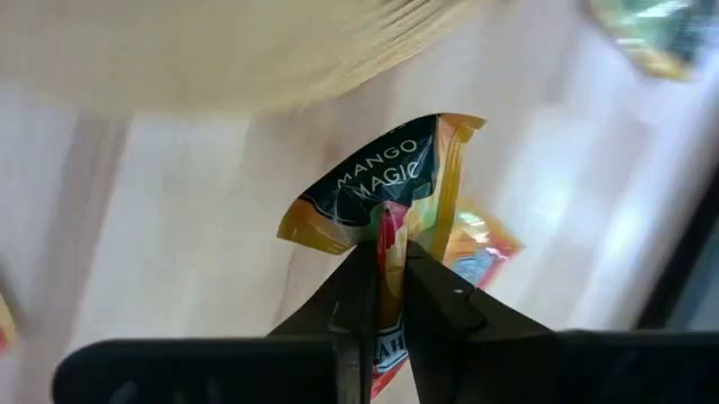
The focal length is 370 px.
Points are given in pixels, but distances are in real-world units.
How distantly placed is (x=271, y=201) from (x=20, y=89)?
0.10m

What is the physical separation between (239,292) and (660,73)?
0.848 feet

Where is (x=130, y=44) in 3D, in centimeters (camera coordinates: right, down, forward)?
(-8.9, -6.1, 14.3)

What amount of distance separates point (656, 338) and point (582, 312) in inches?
9.35

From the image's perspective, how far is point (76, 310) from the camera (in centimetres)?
16.0

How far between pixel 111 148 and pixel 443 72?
15.2 cm

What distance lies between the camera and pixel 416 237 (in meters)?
0.11

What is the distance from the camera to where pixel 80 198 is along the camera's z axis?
15.1 centimetres

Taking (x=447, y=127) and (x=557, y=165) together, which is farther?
(x=557, y=165)

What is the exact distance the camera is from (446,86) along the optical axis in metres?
0.18

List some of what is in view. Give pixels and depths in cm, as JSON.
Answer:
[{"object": "tea sachet", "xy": [387, 196], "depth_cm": 10.3}]

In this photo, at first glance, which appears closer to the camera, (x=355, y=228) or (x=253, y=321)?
(x=355, y=228)

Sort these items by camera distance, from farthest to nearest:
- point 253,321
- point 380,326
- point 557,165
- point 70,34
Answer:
1. point 557,165
2. point 253,321
3. point 70,34
4. point 380,326

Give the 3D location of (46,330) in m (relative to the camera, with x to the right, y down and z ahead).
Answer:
(-0.136, 0.058, 0.159)

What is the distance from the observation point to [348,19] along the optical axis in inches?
6.31

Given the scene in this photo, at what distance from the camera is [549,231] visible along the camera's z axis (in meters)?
0.21

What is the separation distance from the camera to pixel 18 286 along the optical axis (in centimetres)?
15.3

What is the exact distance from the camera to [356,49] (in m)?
0.16
